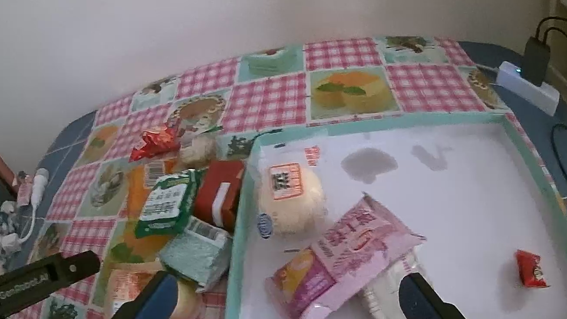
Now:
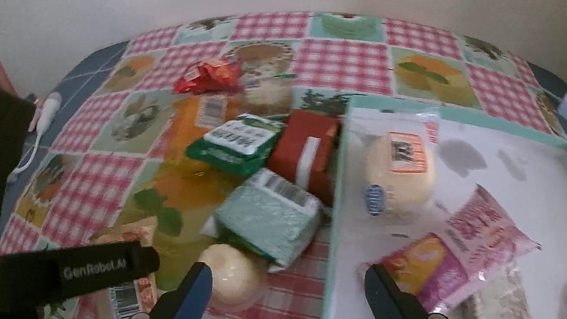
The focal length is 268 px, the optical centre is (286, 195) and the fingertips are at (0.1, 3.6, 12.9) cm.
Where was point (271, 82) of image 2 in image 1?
[200, 139]
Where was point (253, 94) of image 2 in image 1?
[185, 154]
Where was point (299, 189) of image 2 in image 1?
[213, 226]
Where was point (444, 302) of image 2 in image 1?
[317, 303]
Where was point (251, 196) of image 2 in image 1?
[180, 238]
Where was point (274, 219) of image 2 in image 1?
[195, 253]
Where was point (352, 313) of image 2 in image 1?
out of view
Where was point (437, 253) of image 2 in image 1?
[307, 262]
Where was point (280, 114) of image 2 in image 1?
[204, 167]
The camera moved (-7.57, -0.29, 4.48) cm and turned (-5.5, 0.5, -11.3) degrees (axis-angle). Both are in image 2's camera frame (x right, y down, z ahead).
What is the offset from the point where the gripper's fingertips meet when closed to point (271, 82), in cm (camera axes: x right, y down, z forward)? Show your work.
Same point in image 1: (200, 139)
Lens distortion: too large to triangulate
Depth by eye ≈ 25.9 cm
Right of the camera ≈ -1.5 cm
Down from the camera ≈ -11.7 cm
From the fingertips = (right, down, depth) − fingertips = (-1.5, -11.7, 25.9) − (0.1, 3.6, 12.9) = (-1.6, -15.3, 13.0) cm
Between the fingers? no
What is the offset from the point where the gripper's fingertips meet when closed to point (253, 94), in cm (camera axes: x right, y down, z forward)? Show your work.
Same point in image 1: (185, 154)
Lens distortion: too large to triangulate
Depth by eye ≈ 25.0 cm
Right of the camera ≈ -3.2 cm
Down from the camera ≈ -9.9 cm
From the fingertips = (right, down, depth) − fingertips = (-3.2, -9.9, 25.0) − (0.1, 3.6, 12.9) = (-3.3, -13.5, 12.1) cm
Between the fingers? no
